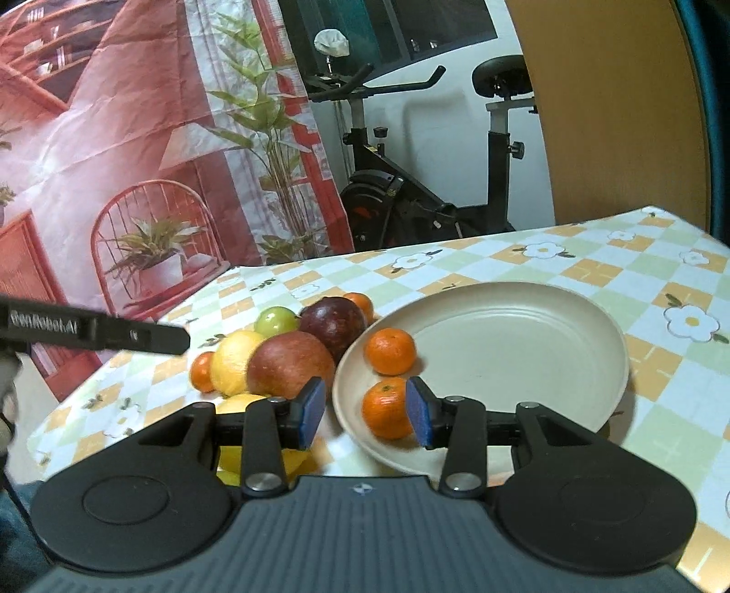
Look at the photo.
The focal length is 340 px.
Q1. Point (77, 326) vs the exercise bike at (411, 183): is the first one nearer the camera? (Y/N)
A1. Y

Q2. Does point (233, 200) or the green fruit at (276, 322) sit farther from the camera?
A2. point (233, 200)

Q3. Length of the straight line joining the printed red curtain at (114, 137) and the red apple at (290, 365)?
A3. approx. 1.001m

Q4. Find out if the printed red curtain at (114, 137) is farther than 0.4m from the camera
(Y/N)
A4. Y

